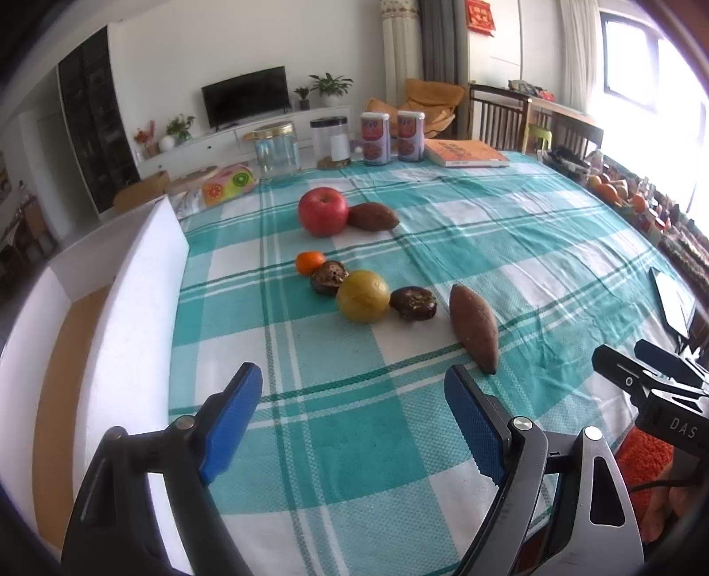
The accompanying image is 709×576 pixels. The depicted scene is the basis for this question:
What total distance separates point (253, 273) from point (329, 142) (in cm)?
37.0

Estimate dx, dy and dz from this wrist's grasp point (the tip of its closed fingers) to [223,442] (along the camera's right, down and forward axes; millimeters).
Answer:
(-40, 12, -60)

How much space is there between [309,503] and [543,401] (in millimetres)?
203

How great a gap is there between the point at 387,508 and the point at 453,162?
0.618m

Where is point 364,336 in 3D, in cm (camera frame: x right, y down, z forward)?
(1.2, 4.0, 24.9)

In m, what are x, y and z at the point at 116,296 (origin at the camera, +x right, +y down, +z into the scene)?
(-0.196, 0.003, 0.166)

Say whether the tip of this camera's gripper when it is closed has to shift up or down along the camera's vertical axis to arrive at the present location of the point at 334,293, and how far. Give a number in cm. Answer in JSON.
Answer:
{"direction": "up", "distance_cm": 3.4}

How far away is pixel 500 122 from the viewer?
5.336ft

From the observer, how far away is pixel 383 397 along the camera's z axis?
8.07 inches

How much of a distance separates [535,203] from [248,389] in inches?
21.90

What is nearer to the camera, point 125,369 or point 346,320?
point 125,369

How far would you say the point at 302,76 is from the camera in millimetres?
2075

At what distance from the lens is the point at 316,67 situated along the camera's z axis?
2.035 metres

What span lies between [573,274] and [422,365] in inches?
10.50

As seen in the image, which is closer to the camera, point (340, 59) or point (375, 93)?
point (340, 59)

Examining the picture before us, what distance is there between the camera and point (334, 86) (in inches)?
85.25

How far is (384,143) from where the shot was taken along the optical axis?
0.529 metres

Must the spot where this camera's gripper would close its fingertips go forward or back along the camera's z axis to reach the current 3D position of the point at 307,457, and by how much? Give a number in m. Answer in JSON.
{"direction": "forward", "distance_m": 0.042}

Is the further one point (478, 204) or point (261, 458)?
point (478, 204)

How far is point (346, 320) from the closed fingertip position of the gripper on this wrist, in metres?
0.133

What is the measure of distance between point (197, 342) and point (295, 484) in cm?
17.6

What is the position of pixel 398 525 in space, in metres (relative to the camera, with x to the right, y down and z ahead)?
(0.032, 0.156, 0.132)

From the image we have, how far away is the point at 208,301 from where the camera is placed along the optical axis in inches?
11.64

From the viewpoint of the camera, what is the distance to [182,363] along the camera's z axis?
235mm

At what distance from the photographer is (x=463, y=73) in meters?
1.685

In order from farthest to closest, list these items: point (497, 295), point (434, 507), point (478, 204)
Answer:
point (478, 204), point (497, 295), point (434, 507)

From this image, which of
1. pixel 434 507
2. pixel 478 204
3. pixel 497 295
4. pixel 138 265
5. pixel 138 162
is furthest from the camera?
pixel 138 162
